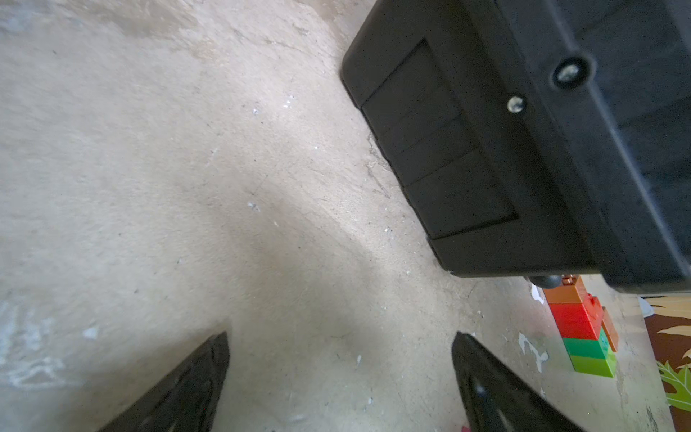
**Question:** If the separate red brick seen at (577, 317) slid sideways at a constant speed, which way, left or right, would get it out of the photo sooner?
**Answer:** Right.

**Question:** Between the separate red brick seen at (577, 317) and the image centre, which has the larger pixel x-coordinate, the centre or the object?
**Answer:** The object.

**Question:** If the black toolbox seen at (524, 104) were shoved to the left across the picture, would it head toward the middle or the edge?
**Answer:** The middle.

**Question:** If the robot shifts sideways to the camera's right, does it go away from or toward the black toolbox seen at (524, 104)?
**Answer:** Toward.

